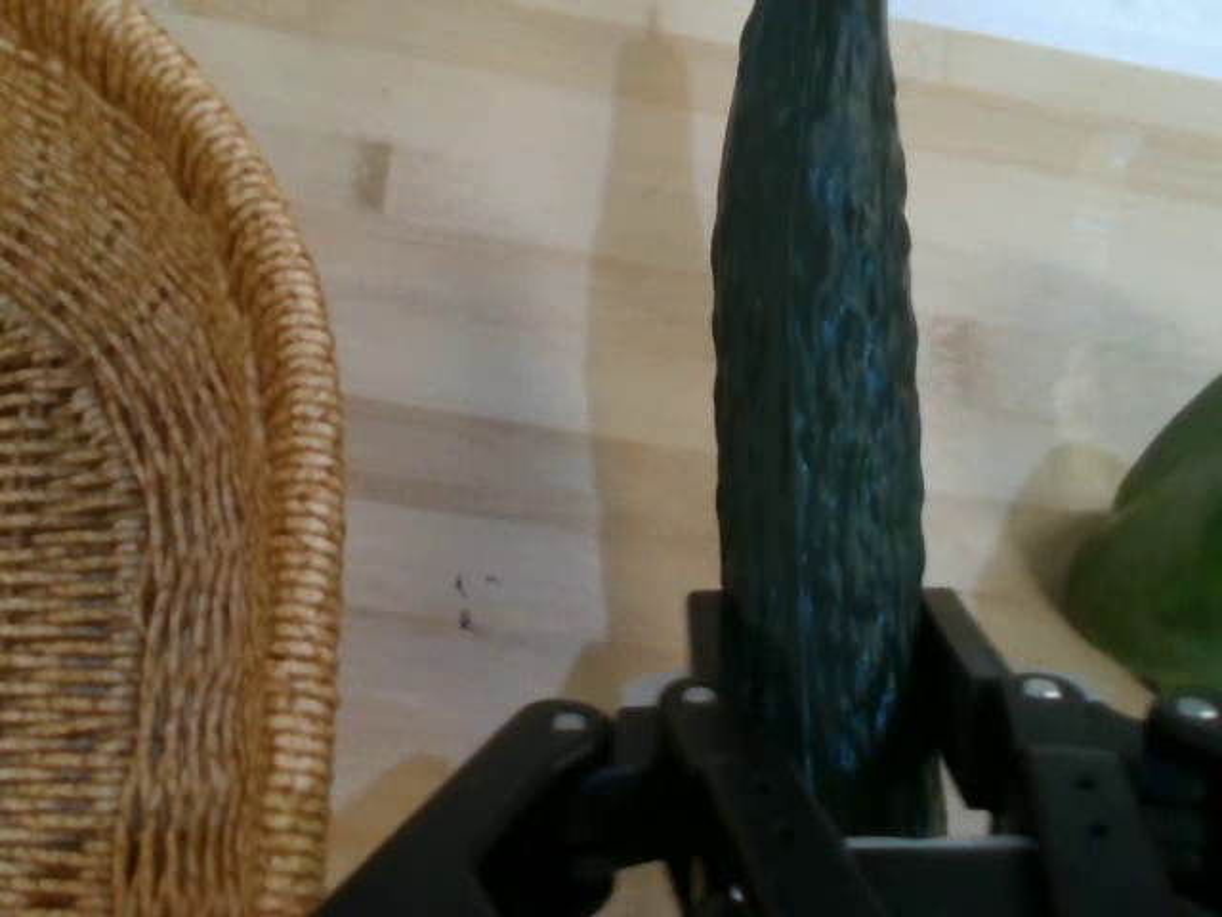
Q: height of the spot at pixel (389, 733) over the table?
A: about 0.000 m
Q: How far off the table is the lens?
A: about 0.244 m
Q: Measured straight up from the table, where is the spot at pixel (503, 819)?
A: about 0.126 m
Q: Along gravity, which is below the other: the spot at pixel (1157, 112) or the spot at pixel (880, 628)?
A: the spot at pixel (1157, 112)
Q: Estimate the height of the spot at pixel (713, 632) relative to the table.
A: about 0.088 m
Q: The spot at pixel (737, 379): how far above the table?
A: about 0.095 m
